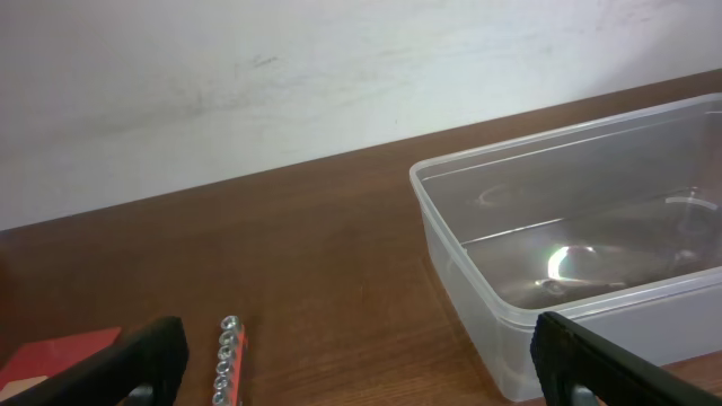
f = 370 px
**L/R offset to the metal strip located at column 227, row 363 from the tips?**
left: 10.2 cm

**Do we move right or left to line up with the container located at column 587, row 244?**
right

**Determine, in the wrist camera frame, whether the TCP must shift up or down to point straight at the metal strip located at column 227, row 363.**
down

**In the wrist camera image, what side-to-side and up-down translation aligns the tool tip with the scraper located at column 56, row 355?**
left: 27.9 cm, down: 19.9 cm

